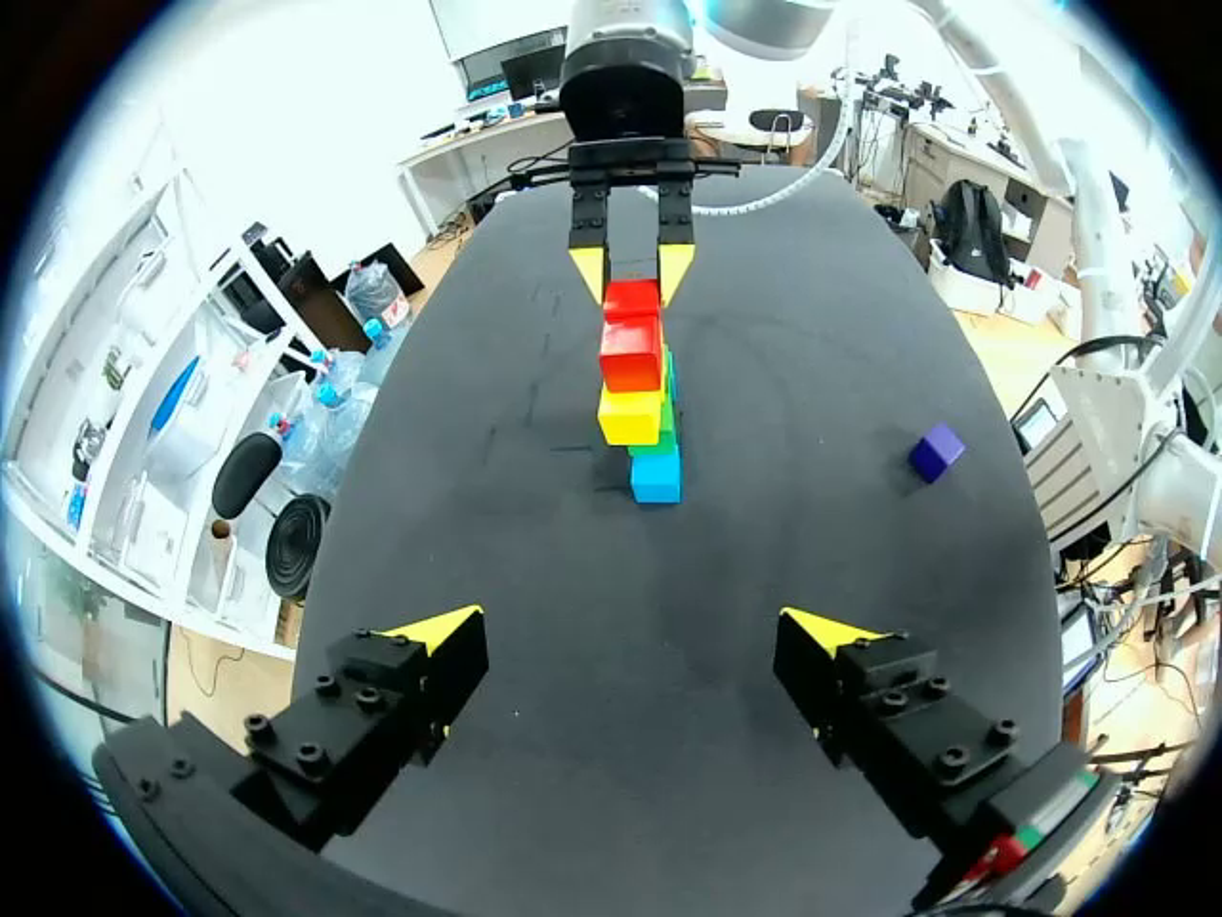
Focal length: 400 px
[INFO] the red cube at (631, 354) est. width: 3.1 cm
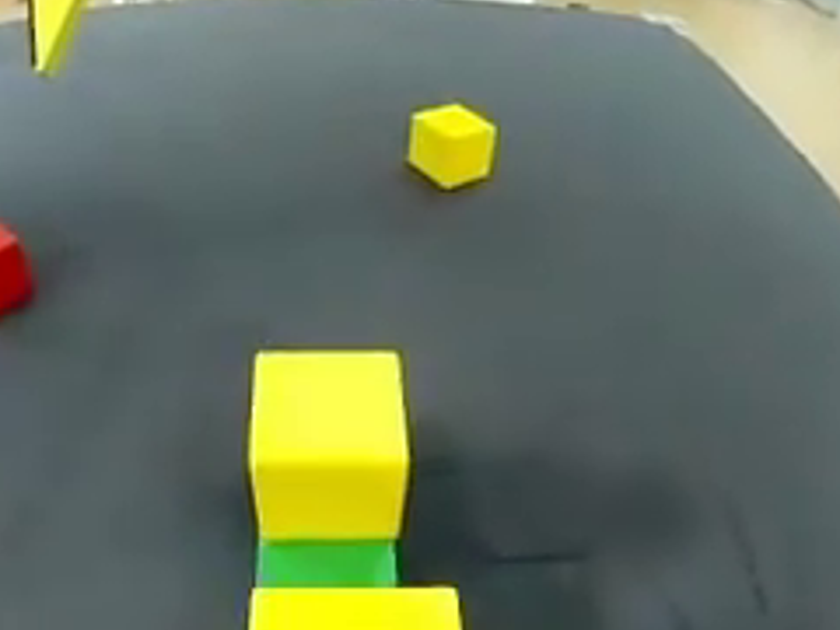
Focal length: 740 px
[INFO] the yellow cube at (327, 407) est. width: 3.0 cm
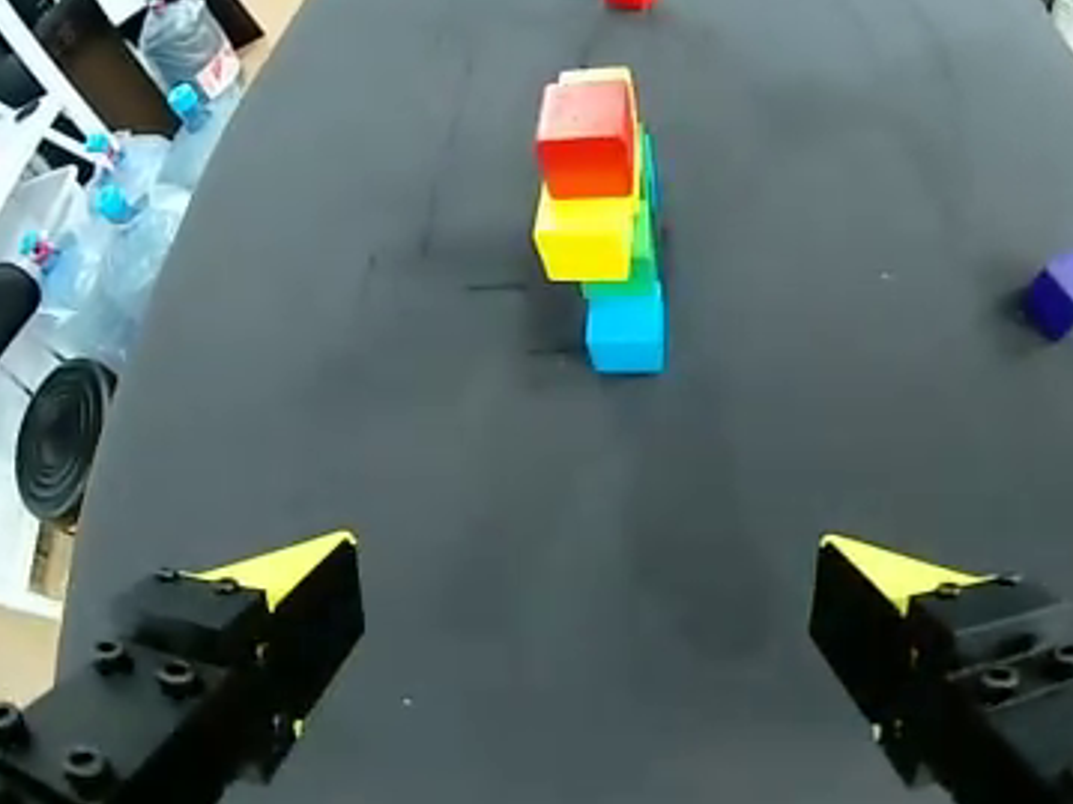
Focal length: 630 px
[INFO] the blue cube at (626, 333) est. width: 3.2 cm
